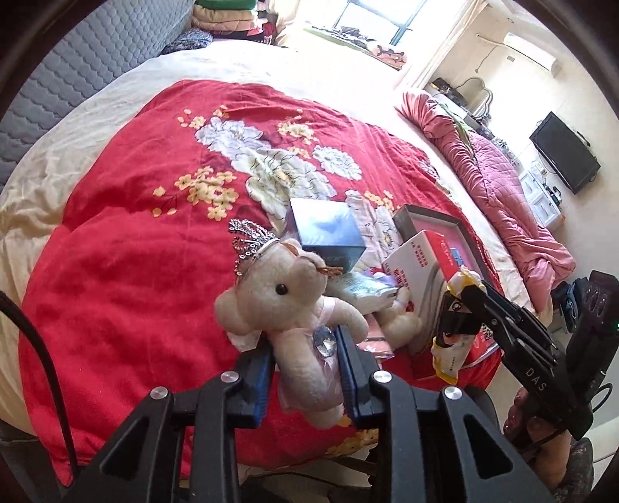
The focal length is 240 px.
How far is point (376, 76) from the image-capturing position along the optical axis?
82.16 inches

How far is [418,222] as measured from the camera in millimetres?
429

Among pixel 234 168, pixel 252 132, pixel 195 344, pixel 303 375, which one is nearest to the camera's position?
pixel 303 375

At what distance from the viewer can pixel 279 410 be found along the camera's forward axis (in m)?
0.193

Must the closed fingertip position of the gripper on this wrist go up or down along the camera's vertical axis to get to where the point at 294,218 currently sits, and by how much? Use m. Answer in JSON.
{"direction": "up", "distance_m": 0.090}

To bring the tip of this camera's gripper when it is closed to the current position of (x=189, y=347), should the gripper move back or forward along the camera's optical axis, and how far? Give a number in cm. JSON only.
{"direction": "forward", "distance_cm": 6.0}

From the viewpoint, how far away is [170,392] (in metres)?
0.065

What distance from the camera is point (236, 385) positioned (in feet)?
0.241

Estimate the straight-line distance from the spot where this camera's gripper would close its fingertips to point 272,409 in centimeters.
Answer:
11.6

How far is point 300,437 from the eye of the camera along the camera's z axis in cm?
19.2

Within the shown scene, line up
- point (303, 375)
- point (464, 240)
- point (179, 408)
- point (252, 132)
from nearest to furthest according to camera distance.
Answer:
point (179, 408) → point (303, 375) → point (252, 132) → point (464, 240)

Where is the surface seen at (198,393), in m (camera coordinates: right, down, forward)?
(-0.039, 0.044, 0.071)

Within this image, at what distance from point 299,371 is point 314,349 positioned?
0.039 feet

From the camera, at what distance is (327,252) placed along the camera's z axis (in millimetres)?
241

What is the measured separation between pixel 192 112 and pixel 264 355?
0.491m

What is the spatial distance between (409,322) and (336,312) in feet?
0.593

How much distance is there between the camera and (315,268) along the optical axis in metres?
0.104

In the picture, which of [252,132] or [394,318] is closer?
[394,318]

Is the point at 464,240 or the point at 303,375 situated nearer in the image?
the point at 303,375

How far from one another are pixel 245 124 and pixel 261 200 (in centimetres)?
23.4

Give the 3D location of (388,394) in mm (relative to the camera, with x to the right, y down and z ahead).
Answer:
(27, 41, 69)

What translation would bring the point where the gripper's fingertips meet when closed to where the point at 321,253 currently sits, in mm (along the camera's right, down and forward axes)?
(15, -52, 110)

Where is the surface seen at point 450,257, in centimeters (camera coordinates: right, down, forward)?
(19.2, -1.8, 27.7)

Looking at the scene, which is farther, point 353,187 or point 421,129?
point 421,129

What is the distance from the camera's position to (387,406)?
0.064 metres

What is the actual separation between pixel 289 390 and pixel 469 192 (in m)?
0.994
